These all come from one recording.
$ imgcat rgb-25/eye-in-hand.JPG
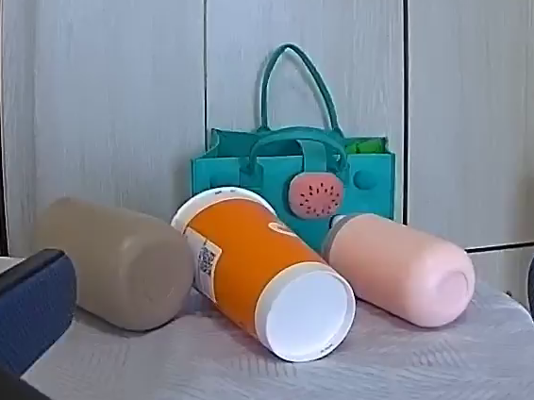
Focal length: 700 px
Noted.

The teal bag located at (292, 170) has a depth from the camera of 98.6 cm.
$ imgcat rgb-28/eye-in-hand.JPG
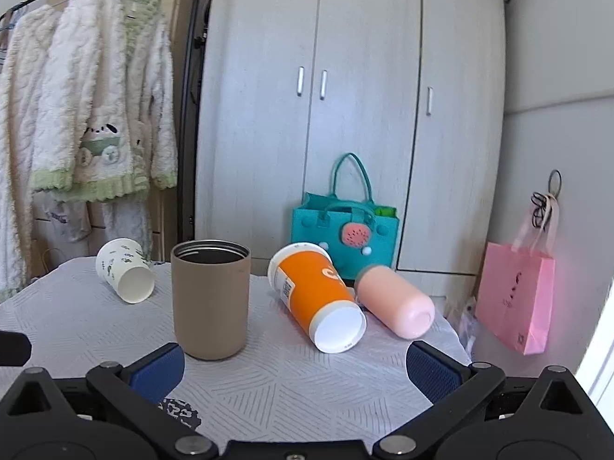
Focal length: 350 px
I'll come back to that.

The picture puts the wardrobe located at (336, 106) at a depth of 99.3 cm.
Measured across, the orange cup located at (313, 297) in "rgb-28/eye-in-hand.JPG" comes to 6.8 cm.
